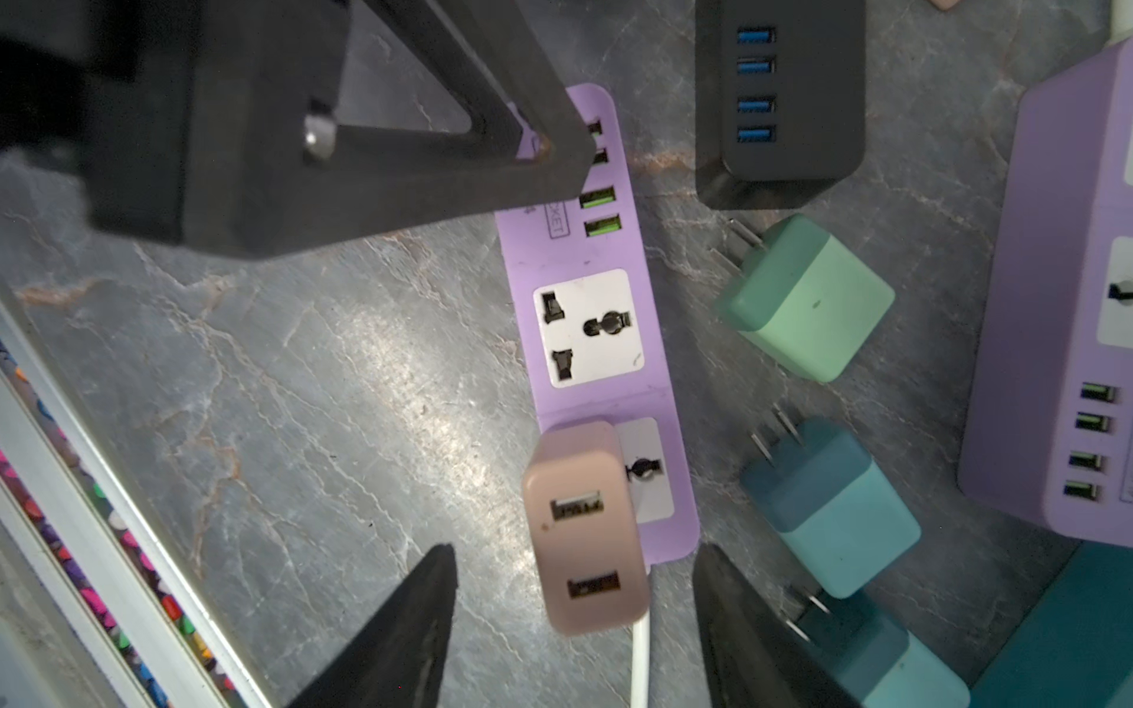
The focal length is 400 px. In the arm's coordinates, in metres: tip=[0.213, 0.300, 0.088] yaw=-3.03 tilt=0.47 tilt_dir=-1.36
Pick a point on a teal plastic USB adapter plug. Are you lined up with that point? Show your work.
Teal plastic USB adapter plug: pixel (824, 495)
Where the gripper would land: (567, 565)
Offset right in the image ≈ 0.088 m
Offset up in the image ≈ 0.000 m
Image right, in the arm's axes = (cos(yaw), sin(yaw)) = (cos(-3.03), sin(-3.03)) = (-0.994, -0.111)
Image up, in the arm's axes = (-sin(yaw), cos(yaw)) = (0.111, -0.994)
Move = offset right × image right + offset up × image up = 0.088 × (-0.994, -0.111) + 0.000 × (0.111, -0.994) = (-0.087, -0.010) m
Goal = tip + move = (0.213, 0.300) + (-0.087, -0.010) = (0.126, 0.290) m
Distance to move = √((-0.087)² + (-0.010)²) = 0.088 m
Lined up (within 0.02 m)? 0.088 ≥ 0.02, so no
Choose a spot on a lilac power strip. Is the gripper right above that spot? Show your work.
Lilac power strip: pixel (572, 246)
Where the gripper would land: (567, 565)
Offset right in the image ≈ 0.000 m
Offset up in the image ≈ 0.081 m
Image right, in the arm's axes = (cos(yaw), sin(yaw)) = (cos(-3.03), sin(-3.03)) = (-0.994, -0.111)
Image up, in the arm's axes = (-sin(yaw), cos(yaw)) = (0.111, -0.994)
Move = offset right × image right + offset up × image up = 0.000 × (-0.994, -0.111) + 0.081 × (0.111, -0.994) = (0.009, -0.081) m
Goal = tip + move = (0.213, 0.300) + (0.009, -0.081) = (0.222, 0.219) m
Distance to move = √(0.009² + (-0.081)²) = 0.081 m
Lined up (within 0.02 m)? 0.081 ≥ 0.02, so no
